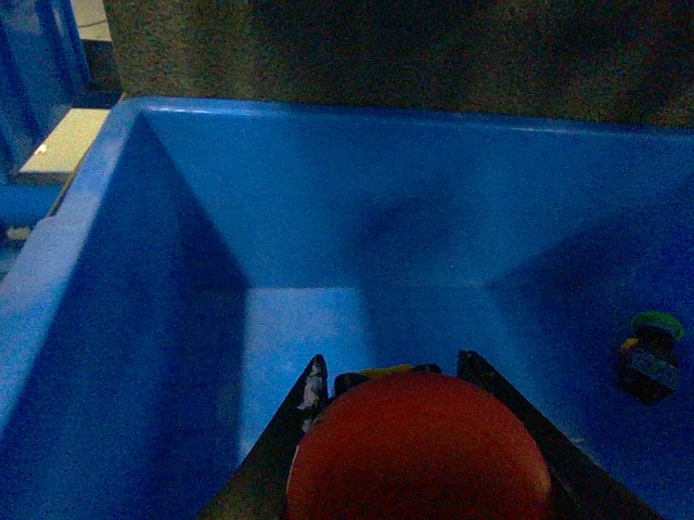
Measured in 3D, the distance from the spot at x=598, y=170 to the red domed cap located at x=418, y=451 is 34.0cm.
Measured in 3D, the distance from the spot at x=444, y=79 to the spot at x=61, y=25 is 61.2cm.
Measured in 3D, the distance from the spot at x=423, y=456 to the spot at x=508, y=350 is 33.8cm.
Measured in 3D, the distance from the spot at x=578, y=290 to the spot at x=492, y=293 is 9.3cm.
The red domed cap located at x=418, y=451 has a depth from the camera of 6.2cm.
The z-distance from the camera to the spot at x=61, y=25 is 61.2cm.
